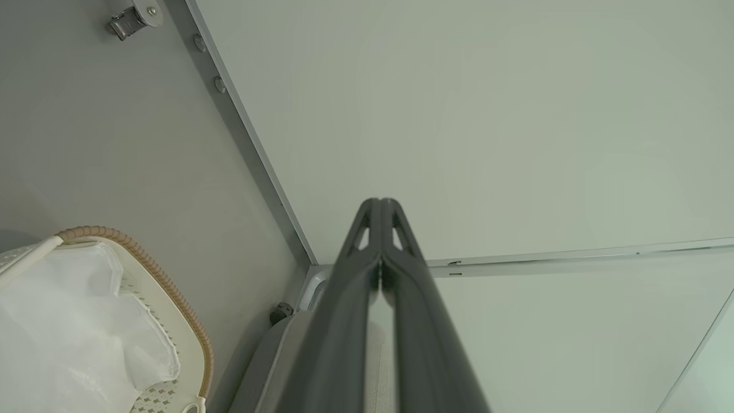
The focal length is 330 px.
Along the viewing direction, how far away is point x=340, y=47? 59.3 cm
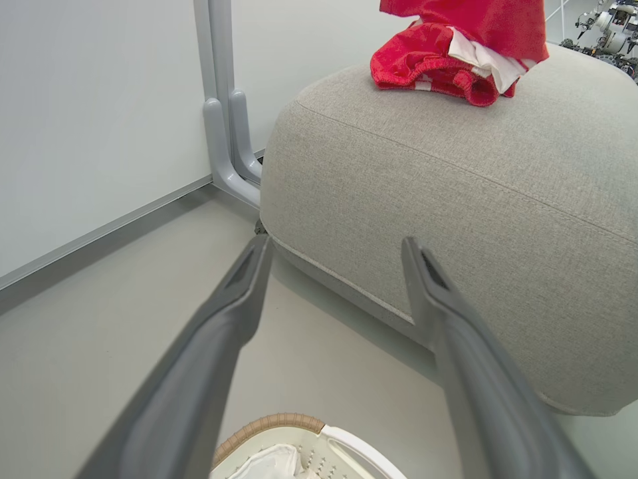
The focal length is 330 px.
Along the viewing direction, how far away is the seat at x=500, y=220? 31.7 cm
